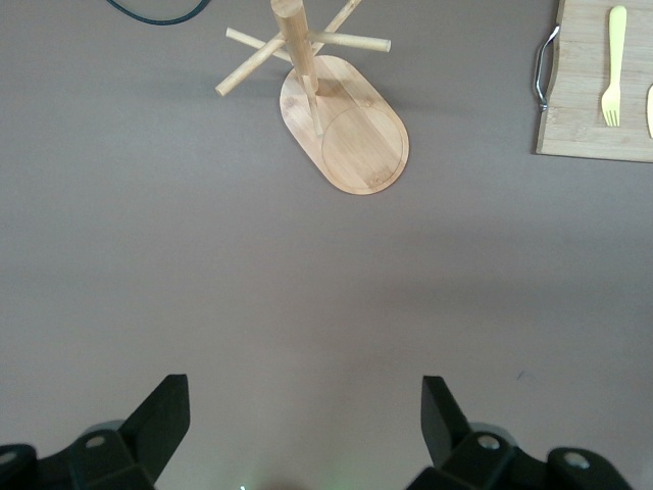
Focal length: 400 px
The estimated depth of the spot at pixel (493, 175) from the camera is 599 millimetres.
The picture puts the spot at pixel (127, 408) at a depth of 674 millimetres.
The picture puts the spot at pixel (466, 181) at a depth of 601 millimetres.
